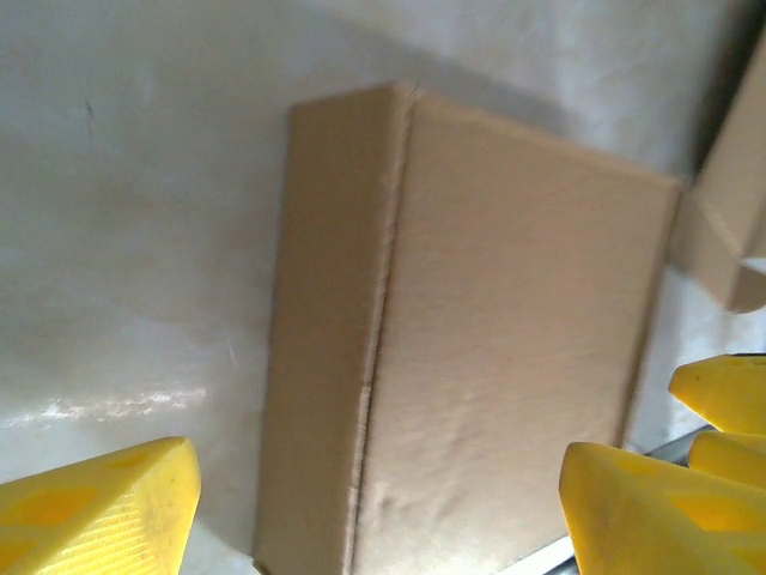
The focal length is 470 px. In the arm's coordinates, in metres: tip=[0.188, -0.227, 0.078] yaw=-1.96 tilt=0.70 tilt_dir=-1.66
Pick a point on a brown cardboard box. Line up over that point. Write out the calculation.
Brown cardboard box: pixel (472, 258)
Where the gripper would land: (240, 356)
Error right in the image: about 0.045 m
Error up in the image: about 0.033 m
Image right, in the arm's axes = (cos(yaw), sin(yaw)) = (cos(-1.96), sin(-1.96)) = (-0.379, -0.925)
Image up, in the arm's axes = (-sin(yaw), cos(yaw)) = (0.925, -0.379)
Move = error right * image right + error up * image up = 0.045 * (-0.379, -0.925) + 0.033 * (0.925, -0.379) = (0.013, -0.054) m
Target = tip + move = (0.188, -0.227) + (0.013, -0.054) = (0.201, -0.281) m
Length of the move = sqrt(0.013^2 + (-0.054)^2) = 0.056 m
Lined up already (within 0.02 m)? 0.056 >= 0.02, so no
